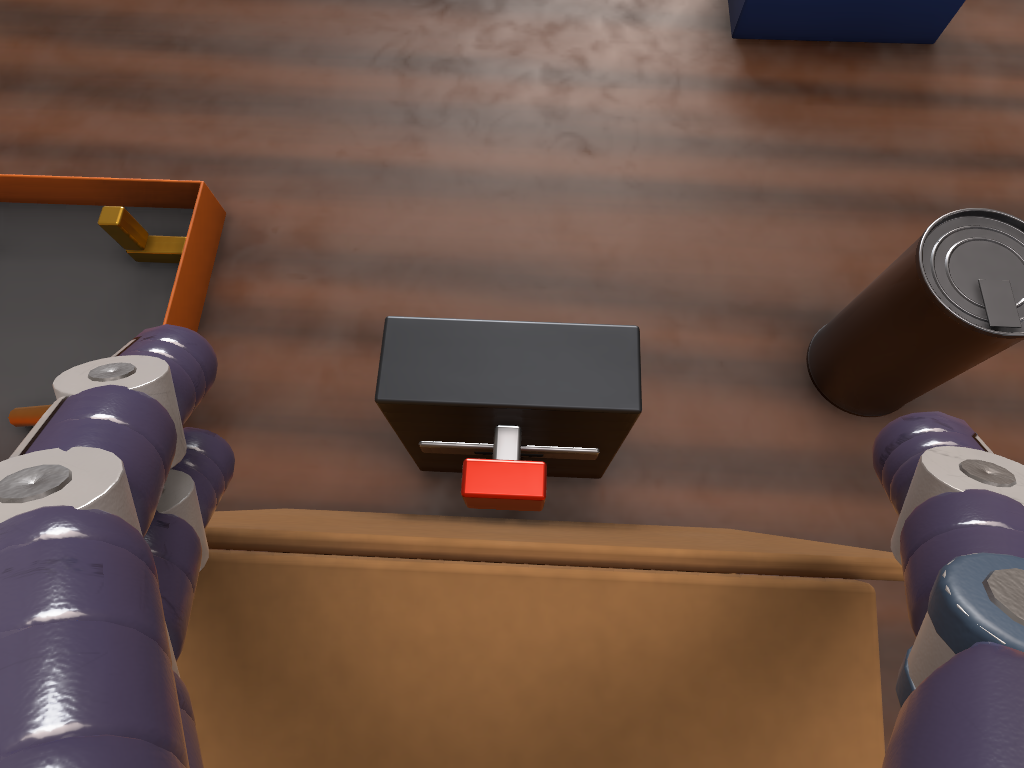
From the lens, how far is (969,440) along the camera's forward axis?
0.11 metres

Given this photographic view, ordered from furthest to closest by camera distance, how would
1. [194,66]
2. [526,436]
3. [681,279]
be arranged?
[194,66] > [681,279] > [526,436]

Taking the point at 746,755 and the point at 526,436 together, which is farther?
the point at 526,436

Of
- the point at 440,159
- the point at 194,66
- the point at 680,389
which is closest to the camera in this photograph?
the point at 680,389

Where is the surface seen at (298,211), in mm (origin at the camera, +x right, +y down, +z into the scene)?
(-152, -123, 442)

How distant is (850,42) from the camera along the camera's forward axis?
1.624 ft

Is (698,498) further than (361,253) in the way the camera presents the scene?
No

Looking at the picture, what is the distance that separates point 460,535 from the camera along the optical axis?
155mm

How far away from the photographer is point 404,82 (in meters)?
0.48

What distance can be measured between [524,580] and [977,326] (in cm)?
25.6

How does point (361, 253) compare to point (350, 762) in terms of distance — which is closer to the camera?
point (350, 762)

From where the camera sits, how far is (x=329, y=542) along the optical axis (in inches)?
5.64

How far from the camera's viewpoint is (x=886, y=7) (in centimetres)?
46.5

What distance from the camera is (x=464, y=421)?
273 mm

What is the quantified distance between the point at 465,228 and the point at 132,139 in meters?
0.26

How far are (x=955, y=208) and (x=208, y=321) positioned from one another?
0.52 meters

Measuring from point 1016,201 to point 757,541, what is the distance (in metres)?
0.42

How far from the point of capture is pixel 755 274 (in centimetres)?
42.2

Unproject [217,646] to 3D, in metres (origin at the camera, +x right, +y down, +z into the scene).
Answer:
(-0.063, 0.057, 0.134)

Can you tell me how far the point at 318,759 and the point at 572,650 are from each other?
57 millimetres

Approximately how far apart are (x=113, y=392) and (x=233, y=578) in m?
0.06

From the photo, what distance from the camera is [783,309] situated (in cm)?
41.2

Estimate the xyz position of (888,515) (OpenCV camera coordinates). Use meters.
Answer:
(0.221, 0.077, 0.365)
